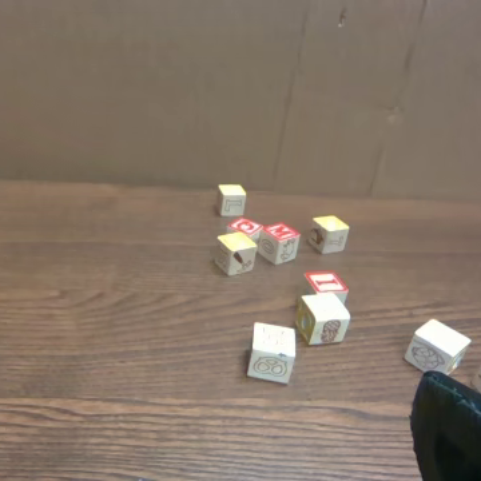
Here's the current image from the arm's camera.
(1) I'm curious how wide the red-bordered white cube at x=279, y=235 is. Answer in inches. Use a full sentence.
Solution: From the image, the width of the red-bordered white cube at x=279, y=235 is estimated at 1.5 in.
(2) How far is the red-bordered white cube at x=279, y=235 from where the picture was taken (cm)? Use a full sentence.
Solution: The red-bordered white cube at x=279, y=235 has a depth from the camera of 44.7 cm.
